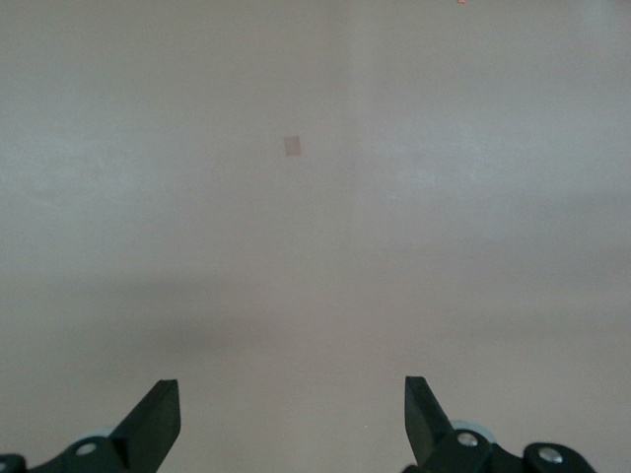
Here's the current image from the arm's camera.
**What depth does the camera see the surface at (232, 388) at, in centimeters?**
about 61.9 centimeters

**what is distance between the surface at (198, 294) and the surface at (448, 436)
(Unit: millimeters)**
about 541 millimeters

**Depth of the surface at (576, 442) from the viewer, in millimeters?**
about 648 millimeters

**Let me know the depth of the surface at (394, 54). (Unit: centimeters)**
about 57.2 centimeters

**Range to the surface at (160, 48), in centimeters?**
about 56.0 centimeters

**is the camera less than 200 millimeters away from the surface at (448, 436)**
yes

